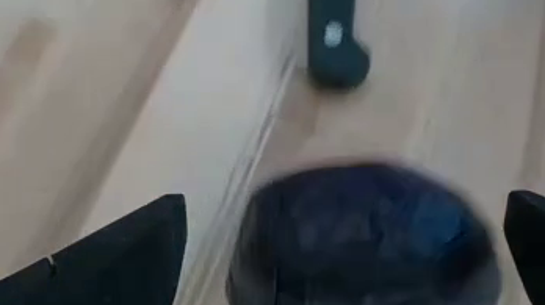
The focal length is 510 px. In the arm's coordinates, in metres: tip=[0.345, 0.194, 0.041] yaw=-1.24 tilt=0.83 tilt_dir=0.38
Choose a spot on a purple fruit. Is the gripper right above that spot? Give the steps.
Purple fruit: at (360, 268)
Going straight down, the gripper lands at: (357, 210)
Error right in the picture ≈ 0.001 m
Error up in the picture ≈ -0.014 m
Picture right, in the arm's axes = (cos(yaw), sin(yaw)) = (cos(-1.24), sin(-1.24)) = (0.325, -0.946)
Picture up, in the arm's axes = (-sin(yaw), cos(yaw)) = (0.946, 0.325)
Move = error right × picture right + error up × picture up = 0.001 × (0.325, -0.946) + (-0.014) × (0.946, 0.325) = (-0.013, -0.005) m
Goal = tip + move = (0.345, 0.194) + (-0.013, -0.005) = (0.332, 0.189) m
Length of the move = √((-0.013)² + (-0.005)²) = 0.014 m
Lined up (within 0.02 m)? 0.014 < 0.02, so yes
